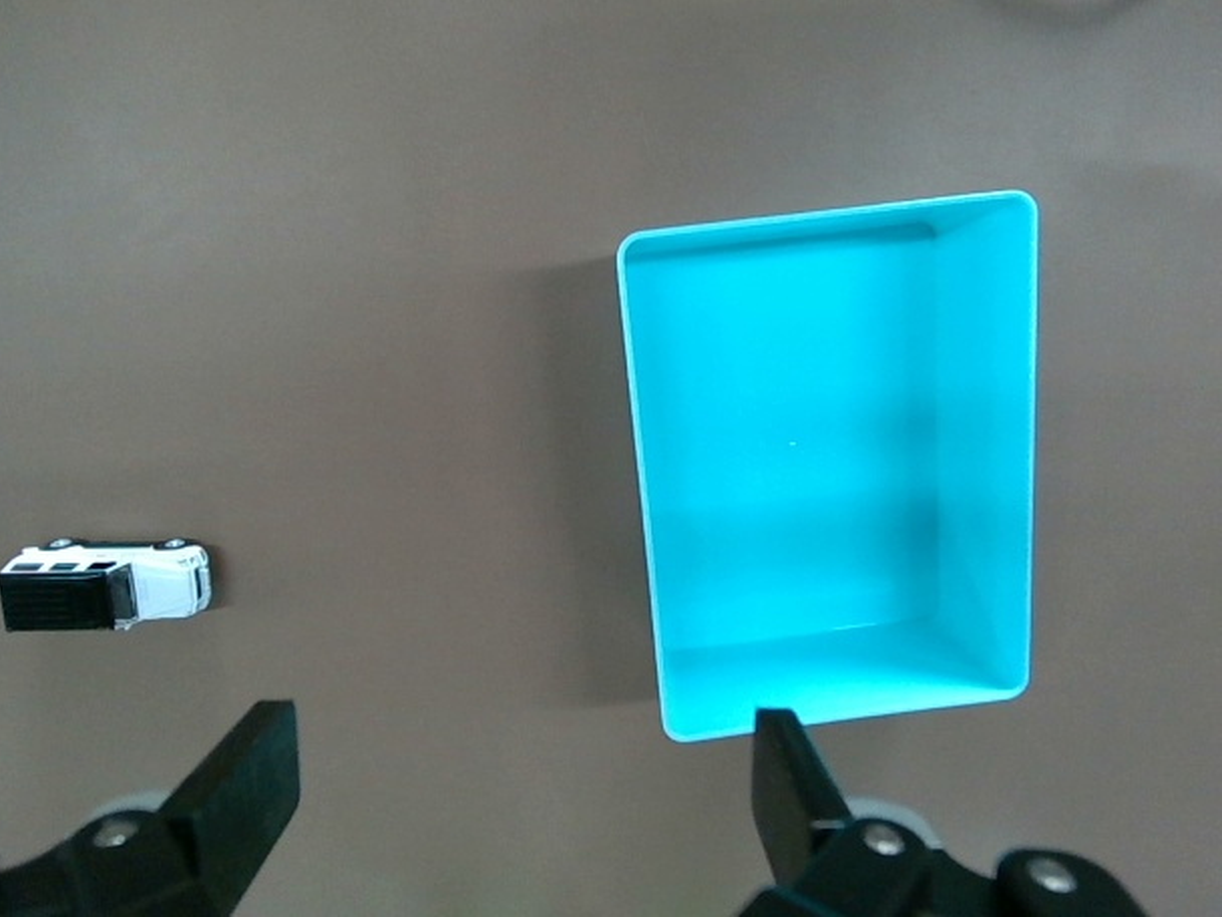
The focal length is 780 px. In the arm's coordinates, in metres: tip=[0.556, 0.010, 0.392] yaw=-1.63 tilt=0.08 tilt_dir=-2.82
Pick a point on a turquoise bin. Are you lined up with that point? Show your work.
Turquoise bin: at (831, 364)
Going straight down, the gripper lands at: (545, 414)
Gap right in the image: about 0.205 m
Gap up in the image: about 0.032 m
Image right, in the arm's axes = (cos(yaw), sin(yaw)) = (cos(-1.63), sin(-1.63)) = (-0.059, -0.998)
Image up, in the arm's axes = (-sin(yaw), cos(yaw)) = (0.998, -0.059)
Move = gap right * image right + gap up * image up = 0.205 * (-0.059, -0.998) + 0.032 * (0.998, -0.059) = (0.020, -0.206) m
New position = tip + move = (0.556, 0.010) + (0.020, -0.206) = (0.576, -0.196) m
Length of the move = sqrt(0.020^2 + (-0.206)^2) = 0.207 m
Lined up (within 0.02 m)? 0.207 >= 0.02, so no
